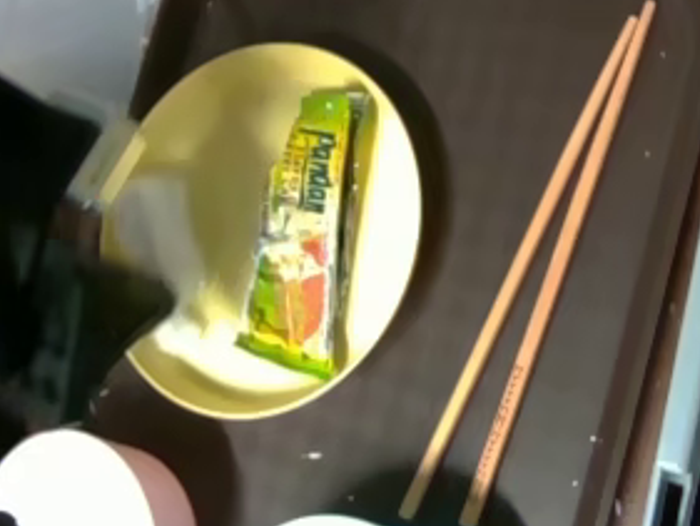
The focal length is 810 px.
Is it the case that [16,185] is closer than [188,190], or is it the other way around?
[16,185]

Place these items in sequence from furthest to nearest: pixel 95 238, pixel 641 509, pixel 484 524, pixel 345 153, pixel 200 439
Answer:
1. pixel 95 238
2. pixel 200 439
3. pixel 345 153
4. pixel 484 524
5. pixel 641 509

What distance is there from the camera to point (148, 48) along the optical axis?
462 millimetres

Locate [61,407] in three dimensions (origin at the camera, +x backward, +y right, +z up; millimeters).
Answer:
(-325, -113, -57)

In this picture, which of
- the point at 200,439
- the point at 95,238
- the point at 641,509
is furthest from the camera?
the point at 95,238

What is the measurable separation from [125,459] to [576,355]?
8.37 inches

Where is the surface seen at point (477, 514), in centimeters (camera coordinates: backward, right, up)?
(-33.8, 5.4, -10.7)

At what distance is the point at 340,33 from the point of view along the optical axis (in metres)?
0.416

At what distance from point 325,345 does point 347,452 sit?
51 millimetres

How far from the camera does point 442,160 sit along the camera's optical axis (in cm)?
37.7

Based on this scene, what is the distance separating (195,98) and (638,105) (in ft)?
0.742

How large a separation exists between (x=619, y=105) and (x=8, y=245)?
0.252 metres

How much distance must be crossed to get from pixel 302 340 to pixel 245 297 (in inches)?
1.73

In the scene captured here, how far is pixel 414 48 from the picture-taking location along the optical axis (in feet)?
1.291

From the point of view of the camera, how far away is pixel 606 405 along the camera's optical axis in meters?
0.322

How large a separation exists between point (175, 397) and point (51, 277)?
11.0cm

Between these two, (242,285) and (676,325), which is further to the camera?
(242,285)

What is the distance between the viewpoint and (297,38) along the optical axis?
42.8cm

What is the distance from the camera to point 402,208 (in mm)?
372

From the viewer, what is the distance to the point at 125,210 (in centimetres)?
45.0

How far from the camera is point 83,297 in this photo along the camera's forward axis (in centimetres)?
32.0

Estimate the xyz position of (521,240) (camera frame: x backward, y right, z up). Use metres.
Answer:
(-0.351, 0.076, 0.010)

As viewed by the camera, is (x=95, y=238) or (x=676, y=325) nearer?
(x=676, y=325)
